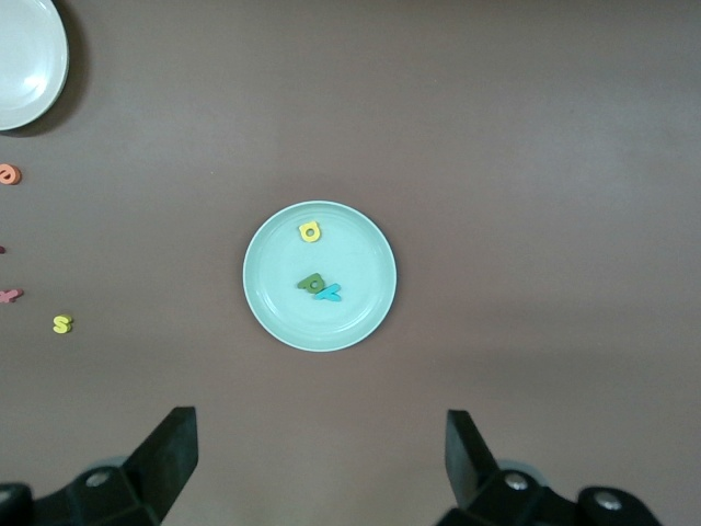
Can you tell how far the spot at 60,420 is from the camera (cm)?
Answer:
60.9
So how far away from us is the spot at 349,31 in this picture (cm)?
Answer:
52.6
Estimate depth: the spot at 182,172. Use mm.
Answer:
553
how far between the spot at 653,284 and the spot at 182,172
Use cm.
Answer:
65.1
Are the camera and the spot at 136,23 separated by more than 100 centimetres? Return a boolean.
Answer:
false
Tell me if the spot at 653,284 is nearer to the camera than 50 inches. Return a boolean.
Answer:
true
